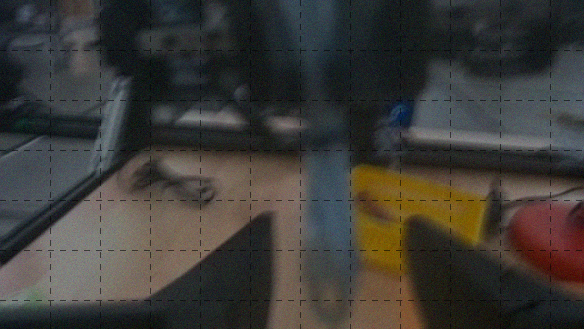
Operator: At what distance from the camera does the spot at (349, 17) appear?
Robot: approximately 10.2 cm
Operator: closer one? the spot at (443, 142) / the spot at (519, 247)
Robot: the spot at (519, 247)
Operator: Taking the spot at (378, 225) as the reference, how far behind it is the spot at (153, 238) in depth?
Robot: approximately 6.1 cm
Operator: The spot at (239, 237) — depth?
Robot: approximately 8.6 cm
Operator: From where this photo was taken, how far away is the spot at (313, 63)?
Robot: approximately 9.7 cm
